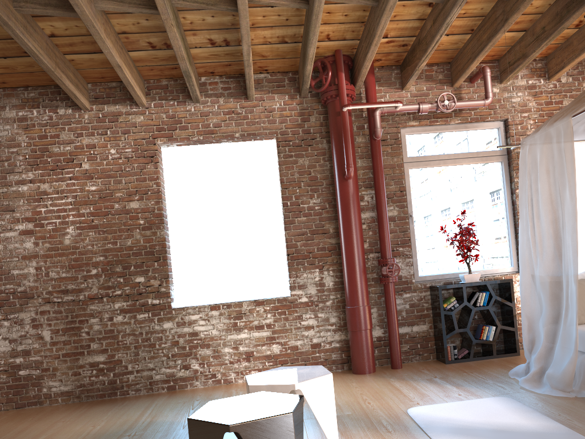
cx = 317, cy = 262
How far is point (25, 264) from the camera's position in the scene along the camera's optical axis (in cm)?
531

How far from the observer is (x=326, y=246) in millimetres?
5629

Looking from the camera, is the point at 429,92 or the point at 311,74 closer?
the point at 311,74

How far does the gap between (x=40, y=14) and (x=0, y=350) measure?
3.34m

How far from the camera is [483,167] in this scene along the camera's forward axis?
5924 millimetres

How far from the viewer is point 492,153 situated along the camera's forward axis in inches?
233

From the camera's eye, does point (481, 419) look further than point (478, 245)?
No

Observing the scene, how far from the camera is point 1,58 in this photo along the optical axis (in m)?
4.72

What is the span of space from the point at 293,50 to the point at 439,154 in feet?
6.67

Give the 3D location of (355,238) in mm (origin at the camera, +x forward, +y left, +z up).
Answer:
(5346, -402, 259)

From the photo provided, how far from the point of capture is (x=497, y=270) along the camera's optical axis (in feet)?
19.3

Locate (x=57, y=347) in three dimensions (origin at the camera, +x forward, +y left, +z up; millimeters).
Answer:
(5323, 2745, -888)

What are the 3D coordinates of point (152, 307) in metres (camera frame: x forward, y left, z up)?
(5.42, 1.78, -0.48)

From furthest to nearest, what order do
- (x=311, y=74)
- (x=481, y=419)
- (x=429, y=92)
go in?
(x=429, y=92)
(x=311, y=74)
(x=481, y=419)

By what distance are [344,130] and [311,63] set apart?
28.6 inches

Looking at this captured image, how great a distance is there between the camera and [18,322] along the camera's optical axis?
529 cm

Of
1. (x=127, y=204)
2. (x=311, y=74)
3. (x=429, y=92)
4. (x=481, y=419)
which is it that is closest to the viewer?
(x=481, y=419)

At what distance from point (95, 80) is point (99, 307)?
94.8 inches

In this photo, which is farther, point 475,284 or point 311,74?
point 475,284

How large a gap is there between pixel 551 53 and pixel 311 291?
3885 millimetres

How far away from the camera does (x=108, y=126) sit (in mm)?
5421

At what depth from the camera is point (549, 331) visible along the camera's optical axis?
4183mm

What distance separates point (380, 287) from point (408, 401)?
5.78 feet
